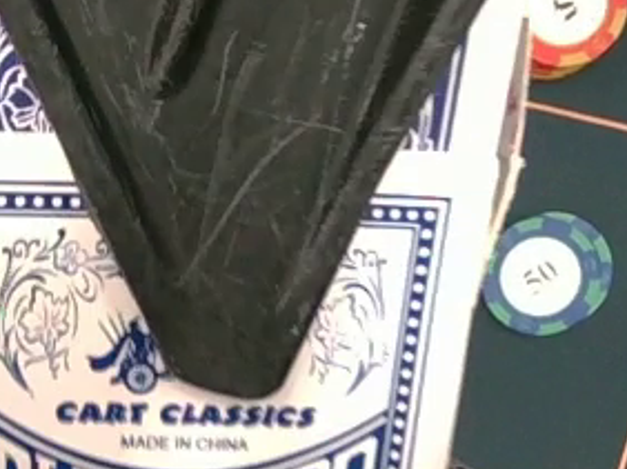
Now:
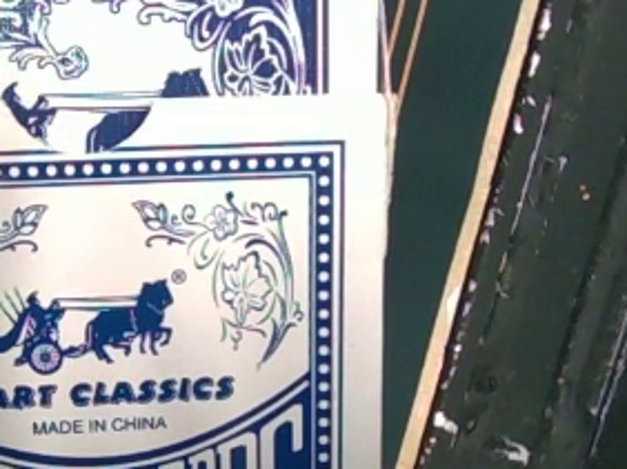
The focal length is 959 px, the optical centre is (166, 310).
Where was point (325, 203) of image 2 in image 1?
moved
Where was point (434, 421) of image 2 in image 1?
out of view
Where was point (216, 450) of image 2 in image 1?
moved
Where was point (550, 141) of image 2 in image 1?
out of view
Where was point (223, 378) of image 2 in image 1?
moved
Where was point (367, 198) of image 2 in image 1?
moved
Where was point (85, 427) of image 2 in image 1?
moved
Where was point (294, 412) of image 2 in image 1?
moved
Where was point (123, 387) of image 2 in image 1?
moved
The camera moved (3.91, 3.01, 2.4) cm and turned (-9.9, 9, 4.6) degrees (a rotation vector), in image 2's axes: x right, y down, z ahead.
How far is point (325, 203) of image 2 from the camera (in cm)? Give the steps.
Same point in image 1: it moved, so can't triangulate
Estimated depth ≈ 10.1 cm
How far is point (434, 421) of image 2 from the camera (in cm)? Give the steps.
Same point in image 1: out of view, so can't triangulate
Estimated depth ≈ 35.5 cm
